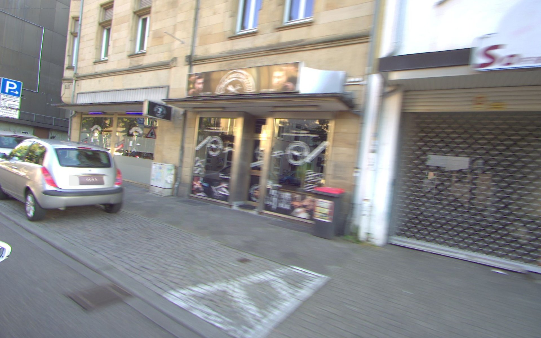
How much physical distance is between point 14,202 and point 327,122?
7741 millimetres

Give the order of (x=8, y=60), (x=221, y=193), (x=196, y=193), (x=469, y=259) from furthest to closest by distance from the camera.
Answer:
1. (x=8, y=60)
2. (x=196, y=193)
3. (x=221, y=193)
4. (x=469, y=259)

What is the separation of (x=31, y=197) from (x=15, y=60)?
31.3 metres

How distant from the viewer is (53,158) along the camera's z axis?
208 inches

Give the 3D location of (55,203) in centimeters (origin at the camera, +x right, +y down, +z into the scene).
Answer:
(-402, 48, 518)

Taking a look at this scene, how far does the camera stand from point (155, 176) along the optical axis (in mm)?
9594

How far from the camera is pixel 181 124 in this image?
375 inches

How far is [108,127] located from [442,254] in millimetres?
16799

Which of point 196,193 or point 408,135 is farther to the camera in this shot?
point 196,193

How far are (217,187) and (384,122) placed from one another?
5.10m

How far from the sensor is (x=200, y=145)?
360 inches

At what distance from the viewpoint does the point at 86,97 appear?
42.6 ft

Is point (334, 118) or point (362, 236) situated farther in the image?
point (334, 118)

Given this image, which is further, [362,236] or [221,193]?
[221,193]

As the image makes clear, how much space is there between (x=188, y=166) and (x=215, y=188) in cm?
140

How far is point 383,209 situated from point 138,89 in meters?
9.87

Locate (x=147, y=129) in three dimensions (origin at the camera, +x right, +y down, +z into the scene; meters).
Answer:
(-7.60, -2.78, 17.06)

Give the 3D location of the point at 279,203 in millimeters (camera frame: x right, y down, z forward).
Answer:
(195, 698, 7452)

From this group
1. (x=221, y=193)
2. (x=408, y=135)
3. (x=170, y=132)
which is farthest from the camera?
(x=170, y=132)

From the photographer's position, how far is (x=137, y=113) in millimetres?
10895

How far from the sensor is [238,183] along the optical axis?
8.35 m

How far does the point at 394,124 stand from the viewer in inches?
238

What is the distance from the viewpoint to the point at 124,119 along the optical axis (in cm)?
1212
